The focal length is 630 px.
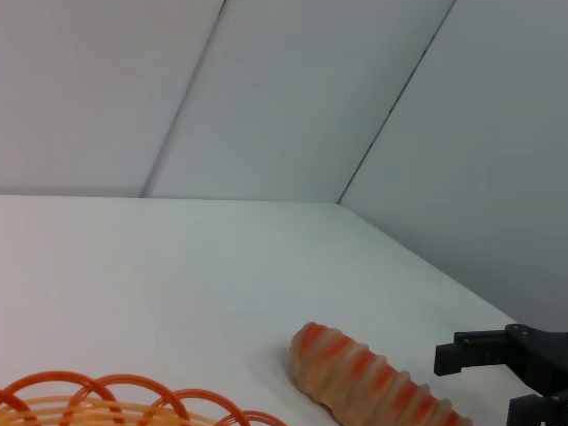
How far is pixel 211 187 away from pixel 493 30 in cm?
42.4

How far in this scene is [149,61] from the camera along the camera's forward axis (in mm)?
487

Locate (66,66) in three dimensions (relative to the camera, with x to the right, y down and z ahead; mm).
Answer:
(-148, -100, 436)

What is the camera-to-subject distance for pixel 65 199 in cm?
48.5

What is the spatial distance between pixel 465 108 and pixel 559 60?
121 millimetres

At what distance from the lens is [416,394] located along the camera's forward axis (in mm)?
366

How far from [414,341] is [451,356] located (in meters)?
0.16

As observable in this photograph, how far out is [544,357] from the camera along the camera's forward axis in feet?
1.19

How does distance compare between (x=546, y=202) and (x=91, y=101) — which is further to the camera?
(x=546, y=202)

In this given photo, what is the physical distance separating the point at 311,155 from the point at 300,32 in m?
0.19

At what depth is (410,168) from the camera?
853 millimetres

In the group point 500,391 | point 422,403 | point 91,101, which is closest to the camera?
point 422,403

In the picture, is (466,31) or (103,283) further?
(466,31)

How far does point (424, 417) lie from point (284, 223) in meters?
0.36

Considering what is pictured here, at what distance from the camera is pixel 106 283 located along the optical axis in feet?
1.32

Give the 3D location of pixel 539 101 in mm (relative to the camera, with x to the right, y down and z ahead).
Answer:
(311, -136, 768)

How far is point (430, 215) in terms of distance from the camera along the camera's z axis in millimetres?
841

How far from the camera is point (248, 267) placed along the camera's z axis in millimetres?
531

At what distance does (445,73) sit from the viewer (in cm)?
82.7

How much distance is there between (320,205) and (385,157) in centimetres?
12.0

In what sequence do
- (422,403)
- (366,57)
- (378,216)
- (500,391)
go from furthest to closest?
1. (378,216)
2. (366,57)
3. (500,391)
4. (422,403)

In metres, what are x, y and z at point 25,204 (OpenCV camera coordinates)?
(-0.181, -0.006, 0.448)

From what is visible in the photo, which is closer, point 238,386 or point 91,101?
point 238,386
